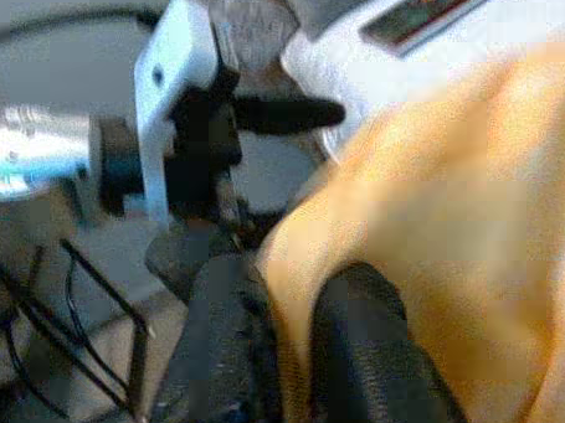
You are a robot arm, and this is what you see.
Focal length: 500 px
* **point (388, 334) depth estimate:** 67 millimeters.
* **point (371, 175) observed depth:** 97 millimeters.
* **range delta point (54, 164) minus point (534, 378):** 163 millimeters.
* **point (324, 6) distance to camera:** 916 millimeters.
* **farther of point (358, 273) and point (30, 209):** Point (30, 209).
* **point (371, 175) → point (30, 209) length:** 214 millimeters.
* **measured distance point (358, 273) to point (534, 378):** 35 millimeters.
